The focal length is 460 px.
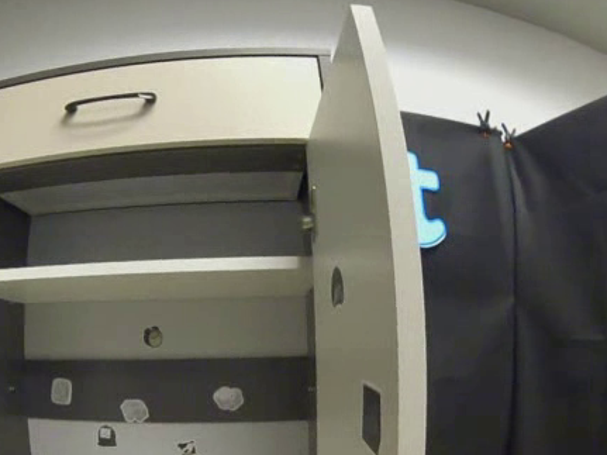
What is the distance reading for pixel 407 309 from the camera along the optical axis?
0.668 ft

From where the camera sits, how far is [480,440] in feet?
3.018

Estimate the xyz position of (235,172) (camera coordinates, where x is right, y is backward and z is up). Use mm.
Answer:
(-87, -590, 84)

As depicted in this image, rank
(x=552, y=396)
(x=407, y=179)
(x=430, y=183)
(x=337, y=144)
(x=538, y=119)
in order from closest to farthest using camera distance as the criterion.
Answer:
1. (x=407, y=179)
2. (x=337, y=144)
3. (x=552, y=396)
4. (x=430, y=183)
5. (x=538, y=119)

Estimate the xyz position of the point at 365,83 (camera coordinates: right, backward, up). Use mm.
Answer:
(38, -255, 98)

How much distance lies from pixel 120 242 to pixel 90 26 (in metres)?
1.007

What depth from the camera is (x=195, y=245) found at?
2.430 ft

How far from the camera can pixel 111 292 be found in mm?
580

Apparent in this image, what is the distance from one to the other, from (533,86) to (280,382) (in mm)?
1468

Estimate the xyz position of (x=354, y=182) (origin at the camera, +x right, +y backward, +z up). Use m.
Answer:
(0.033, -0.294, 0.034)

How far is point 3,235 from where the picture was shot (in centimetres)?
59.3

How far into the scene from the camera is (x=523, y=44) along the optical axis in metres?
1.560

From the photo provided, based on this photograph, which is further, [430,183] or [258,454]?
[430,183]

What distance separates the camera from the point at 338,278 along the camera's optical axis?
1.105 feet

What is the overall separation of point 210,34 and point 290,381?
3.826 ft

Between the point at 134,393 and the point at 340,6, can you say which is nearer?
the point at 134,393

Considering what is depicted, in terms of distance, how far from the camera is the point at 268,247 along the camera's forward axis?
2.499 ft

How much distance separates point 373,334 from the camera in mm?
237

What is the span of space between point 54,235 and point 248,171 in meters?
0.387

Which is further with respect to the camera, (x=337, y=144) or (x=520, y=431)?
(x=520, y=431)

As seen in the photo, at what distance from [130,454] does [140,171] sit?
20.01 inches

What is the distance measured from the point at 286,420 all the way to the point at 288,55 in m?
0.625

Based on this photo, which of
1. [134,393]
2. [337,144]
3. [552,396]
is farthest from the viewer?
[552,396]
